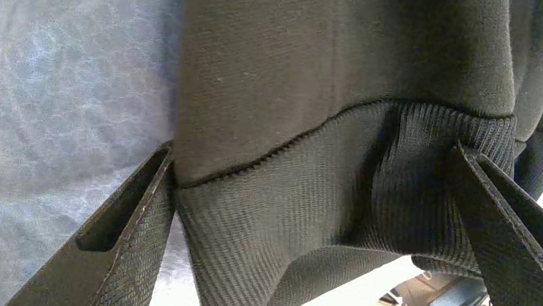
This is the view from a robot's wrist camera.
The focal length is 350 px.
Q1. Estimate the distance between the camera and the ribbed hem seen at <334, 192>. A rough figure will do. Spell it out.
A1. four inches

Q2. The spot at <99, 119> or the spot at <359, 42>, farther from camera?
A2. the spot at <99, 119>

Q3. Checking: how far is the spot at <305, 295> from my camera right now? A rough figure will do. Spell it out.
A3. six inches

